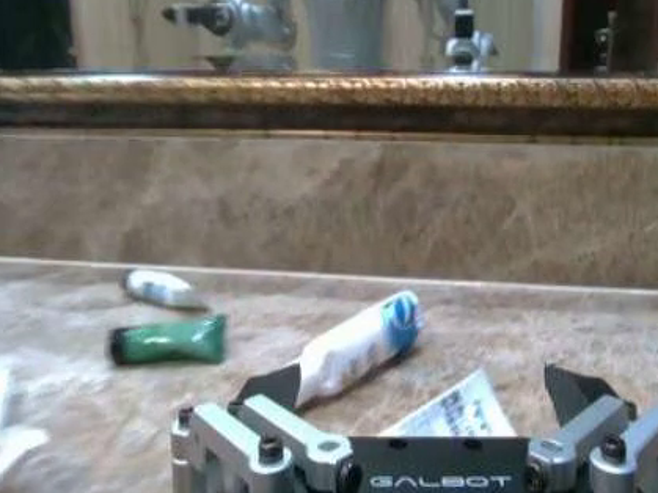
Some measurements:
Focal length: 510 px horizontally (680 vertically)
Q: Determine the length of the green tube located at (181, 341).
[a] 53.2 centimetres
[b] 9.8 centimetres
[c] 17.2 centimetres
[d] 30.3 centimetres
A: [b]
Q: Range to the green tube located at (181, 341)?
[a] 84.5 centimetres
[b] 25.0 centimetres
[c] 46.0 centimetres
A: [c]
